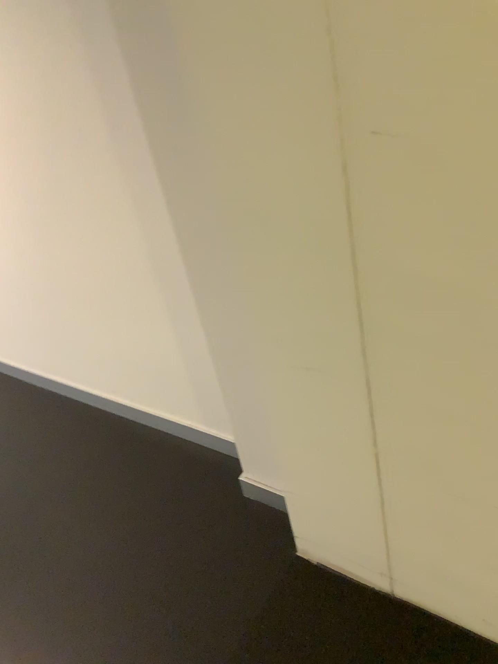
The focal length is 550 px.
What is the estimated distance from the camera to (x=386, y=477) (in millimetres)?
1189

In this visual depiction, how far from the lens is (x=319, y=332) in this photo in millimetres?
1074

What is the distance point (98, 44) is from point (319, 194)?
2.55ft

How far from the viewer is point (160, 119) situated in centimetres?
118

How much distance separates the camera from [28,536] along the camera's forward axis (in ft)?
6.08

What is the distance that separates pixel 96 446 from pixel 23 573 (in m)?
0.55

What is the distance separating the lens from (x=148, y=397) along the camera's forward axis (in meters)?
2.11

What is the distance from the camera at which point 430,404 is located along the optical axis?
101 cm

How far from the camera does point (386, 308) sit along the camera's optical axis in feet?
3.12

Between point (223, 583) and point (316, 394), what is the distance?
2.36 feet

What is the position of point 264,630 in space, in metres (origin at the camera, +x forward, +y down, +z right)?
(1.41, 0.77, 0.04)

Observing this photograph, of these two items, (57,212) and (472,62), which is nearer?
(472,62)

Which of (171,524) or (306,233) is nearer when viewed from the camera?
(306,233)

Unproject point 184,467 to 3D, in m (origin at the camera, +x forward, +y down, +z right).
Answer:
(1.98, 0.49, -0.24)

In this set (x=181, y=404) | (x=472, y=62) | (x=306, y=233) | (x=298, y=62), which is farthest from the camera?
(x=181, y=404)

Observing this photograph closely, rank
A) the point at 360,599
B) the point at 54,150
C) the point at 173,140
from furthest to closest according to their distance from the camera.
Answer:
the point at 54,150 > the point at 360,599 > the point at 173,140

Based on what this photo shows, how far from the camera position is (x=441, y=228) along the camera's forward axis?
0.81 meters

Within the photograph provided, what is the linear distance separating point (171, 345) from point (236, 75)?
1.09 metres

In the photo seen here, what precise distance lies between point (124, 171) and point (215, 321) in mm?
489

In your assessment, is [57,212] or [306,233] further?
[57,212]

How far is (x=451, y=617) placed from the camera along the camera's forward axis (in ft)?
4.33

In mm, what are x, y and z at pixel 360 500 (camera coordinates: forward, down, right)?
(1285, 396, 257)

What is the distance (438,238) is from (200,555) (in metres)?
1.23
